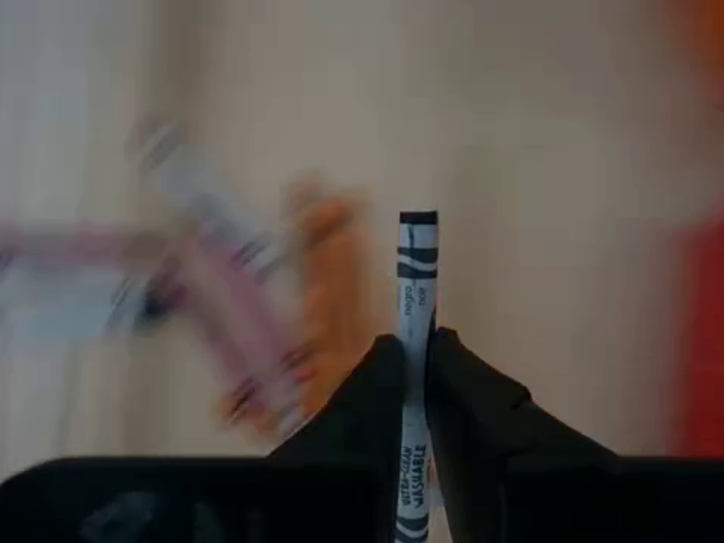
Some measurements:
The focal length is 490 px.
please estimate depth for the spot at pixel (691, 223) 18.7 cm
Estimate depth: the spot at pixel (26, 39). 23.1 cm
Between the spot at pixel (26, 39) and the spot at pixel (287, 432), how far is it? 21.6 cm
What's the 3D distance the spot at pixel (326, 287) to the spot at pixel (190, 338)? 6.4 cm
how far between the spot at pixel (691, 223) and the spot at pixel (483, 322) 9.1 cm
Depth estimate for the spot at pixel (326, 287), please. 19.8 cm
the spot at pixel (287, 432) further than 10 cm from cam yes
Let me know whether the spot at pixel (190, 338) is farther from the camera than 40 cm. no
